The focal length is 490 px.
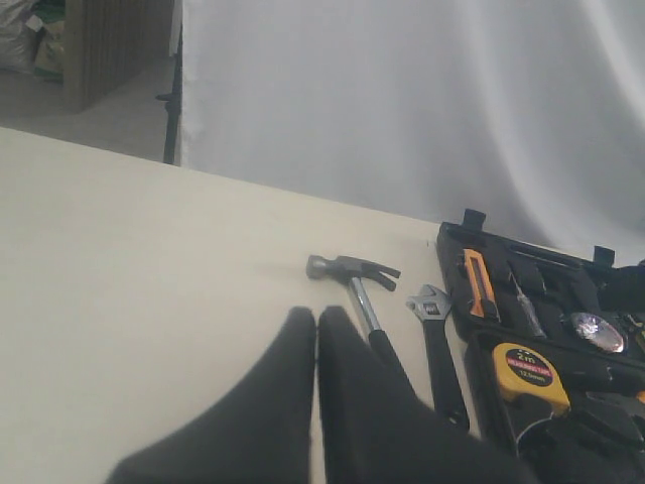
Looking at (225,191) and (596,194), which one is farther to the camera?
(596,194)

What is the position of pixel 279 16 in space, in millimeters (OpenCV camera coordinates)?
(-54, -266, 653)

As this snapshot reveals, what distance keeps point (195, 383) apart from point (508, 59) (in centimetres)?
56.2

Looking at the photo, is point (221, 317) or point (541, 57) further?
point (541, 57)

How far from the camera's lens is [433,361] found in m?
0.359

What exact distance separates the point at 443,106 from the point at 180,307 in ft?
1.567

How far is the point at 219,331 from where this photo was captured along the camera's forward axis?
13.47 inches

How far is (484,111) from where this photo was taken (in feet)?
2.223

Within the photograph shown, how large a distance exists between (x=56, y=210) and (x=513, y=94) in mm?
558

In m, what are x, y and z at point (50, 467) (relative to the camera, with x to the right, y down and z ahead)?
(-0.129, 0.119, 0.240)

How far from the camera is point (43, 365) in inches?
11.24

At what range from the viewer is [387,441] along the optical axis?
6.0 centimetres

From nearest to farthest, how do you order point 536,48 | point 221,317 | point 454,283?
point 221,317, point 454,283, point 536,48

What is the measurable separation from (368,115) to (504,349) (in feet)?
1.400

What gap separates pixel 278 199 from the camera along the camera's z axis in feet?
1.720

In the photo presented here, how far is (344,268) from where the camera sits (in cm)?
42.8

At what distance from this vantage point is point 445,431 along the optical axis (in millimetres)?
63

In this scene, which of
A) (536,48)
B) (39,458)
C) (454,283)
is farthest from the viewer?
(536,48)

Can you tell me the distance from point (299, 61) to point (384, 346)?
1.466ft

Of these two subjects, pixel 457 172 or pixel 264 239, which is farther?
pixel 457 172

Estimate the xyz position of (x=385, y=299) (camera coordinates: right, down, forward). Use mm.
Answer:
(55, 68, 419)

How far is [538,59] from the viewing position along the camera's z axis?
2.116 ft

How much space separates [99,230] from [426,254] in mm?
306
